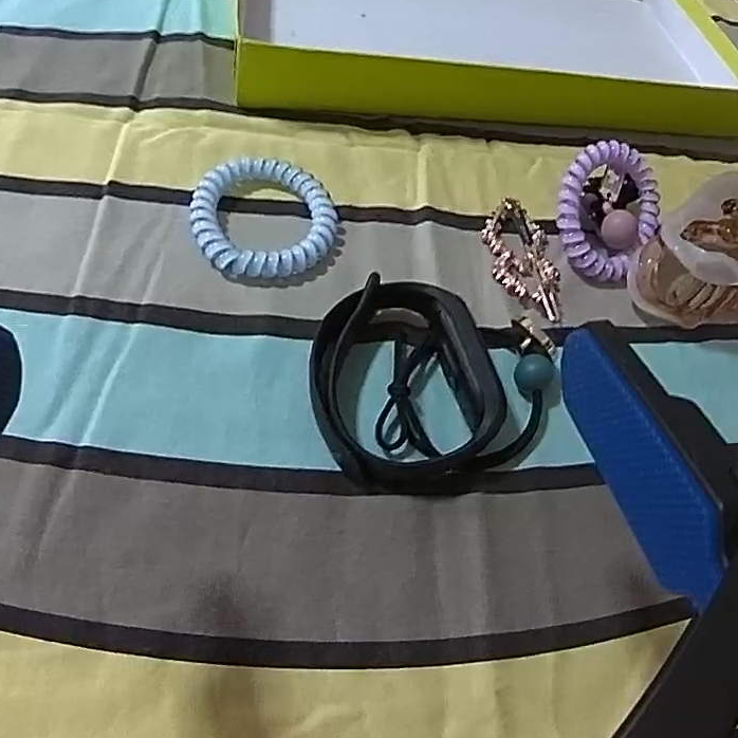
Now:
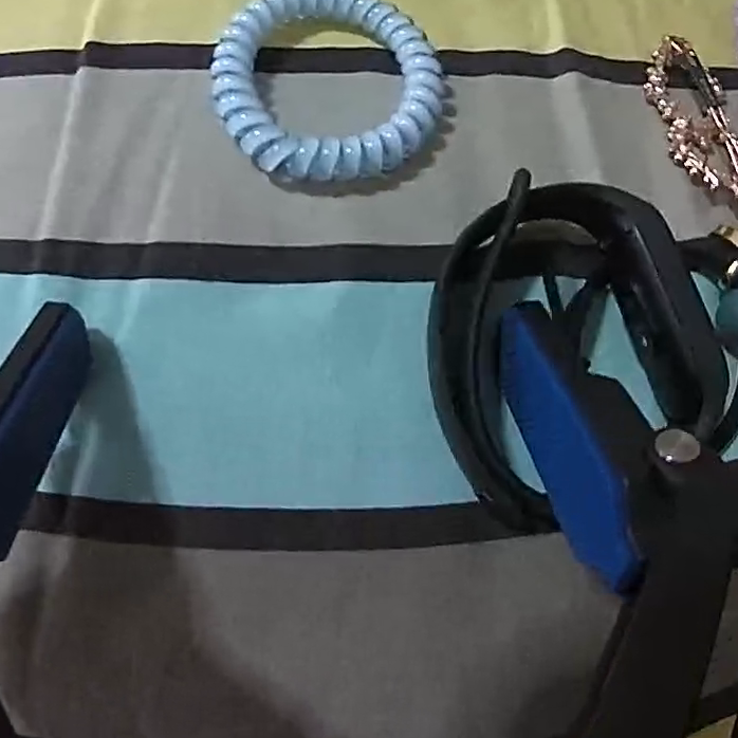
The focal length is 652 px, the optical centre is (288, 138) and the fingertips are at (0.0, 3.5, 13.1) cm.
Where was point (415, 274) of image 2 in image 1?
[307, 335]
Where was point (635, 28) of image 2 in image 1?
[484, 192]
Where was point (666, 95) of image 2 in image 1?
[497, 238]
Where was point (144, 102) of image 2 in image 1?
[146, 223]
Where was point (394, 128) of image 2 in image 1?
[301, 249]
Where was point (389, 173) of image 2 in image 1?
[296, 276]
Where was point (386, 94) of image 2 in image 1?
[299, 229]
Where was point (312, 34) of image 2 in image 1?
[256, 189]
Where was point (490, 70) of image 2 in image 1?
[372, 218]
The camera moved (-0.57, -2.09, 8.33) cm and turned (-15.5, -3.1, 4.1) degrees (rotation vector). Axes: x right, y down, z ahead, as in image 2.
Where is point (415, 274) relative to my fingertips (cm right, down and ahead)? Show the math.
In image 1: (307, 335)
Lens distortion: small
With the camera's turn undone = (307, 335) rotated by (15.5, 3.1, -4.1) degrees = (348, 150)
Parallax in y = 150 - 274 = -124 px
Pixels from centre = 150 - 138 = 12 px
Depth = (focal length · move down - pixels from centre · move ahead) / parallax = (652 · (-2.09) - 12 · 8.33) / (-124) = (-1362.68 - 99.96) / (-124) = -1462.64 / (-124) = 11.8 cm
Right of the camera = (x - centre x) · depth / focal length = (415 - 288) · 11.8 / 652 = 2.3 cm
Down from the camera = (y - centre y) · depth / focal length = (274 - 138) · 11.8 / 652 = 2.5 cm
Offset = (right, down, depth) - fingertips = (2.3, 2.5, 11.8) - (0.0, 3.5, 13.1) = (2.3, -1.0, -1.3) cm
Between the fingers? maybe
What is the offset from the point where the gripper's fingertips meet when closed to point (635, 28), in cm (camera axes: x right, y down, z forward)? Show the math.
In image 1: (484, 192)
Lens distortion: too large to triangulate
Depth ≈ 16.1 cm
Right of the camera ≈ 9.7 cm
Down from the camera ≈ -3.1 cm
Offset = (right, down, depth) - fingertips = (9.7, -3.1, 16.1) - (0.0, 3.5, 13.1) = (9.7, -6.6, 3.0) cm
Between the fingers? no
